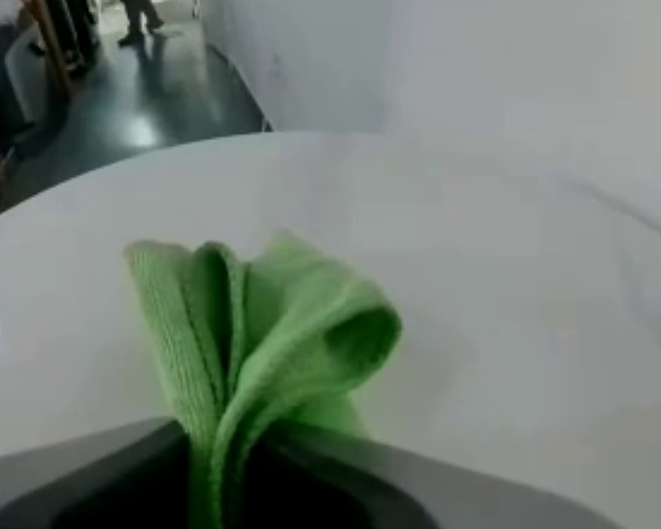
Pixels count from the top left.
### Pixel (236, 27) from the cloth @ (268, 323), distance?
2256 mm

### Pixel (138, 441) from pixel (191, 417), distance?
16 mm

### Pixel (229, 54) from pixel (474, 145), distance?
2335 mm

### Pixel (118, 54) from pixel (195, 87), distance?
1256 mm

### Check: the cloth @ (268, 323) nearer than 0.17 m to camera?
yes

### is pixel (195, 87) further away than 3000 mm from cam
no

